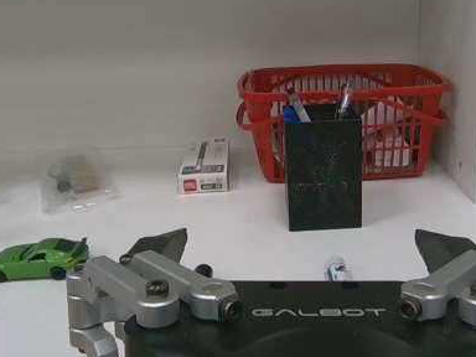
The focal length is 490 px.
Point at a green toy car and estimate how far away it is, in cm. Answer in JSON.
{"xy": [39, 259], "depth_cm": 40.4}
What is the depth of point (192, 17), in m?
0.69
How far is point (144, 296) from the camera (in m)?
0.13
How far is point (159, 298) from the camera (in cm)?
12.7
